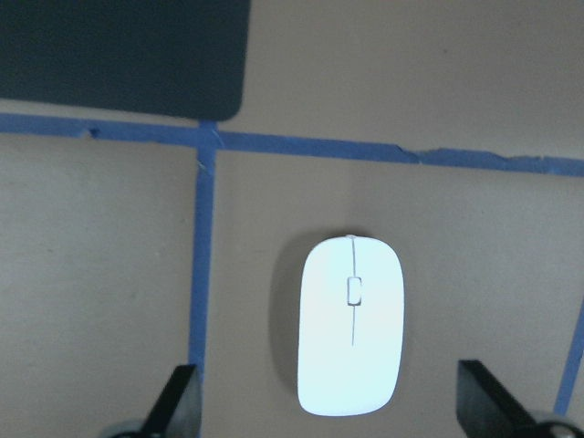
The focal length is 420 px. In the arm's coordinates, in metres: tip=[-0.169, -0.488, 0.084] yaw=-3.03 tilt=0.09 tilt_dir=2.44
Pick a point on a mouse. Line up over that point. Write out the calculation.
Mouse: pixel (351, 289)
Where the gripper would land: (307, 303)
Error right in the picture ≈ 0.024 m
Error up in the picture ≈ 0.006 m
Picture right, in the arm's axes = (cos(yaw), sin(yaw)) = (cos(-3.03), sin(-3.03)) = (-0.994, -0.111)
Picture up, in the arm's axes = (-sin(yaw), cos(yaw)) = (0.111, -0.994)
Move = error right × picture right + error up × picture up = 0.024 × (-0.994, -0.111) + 0.006 × (0.111, -0.994) = (-0.023, -0.009) m
Goal = tip + move = (-0.169, -0.488) + (-0.023, -0.009) = (-0.192, -0.497) m
Length of the move = √((-0.023)² + (-0.009)²) = 0.025 m
Lined up already (within 0.02 m)? 0.025 ≥ 0.02, so no
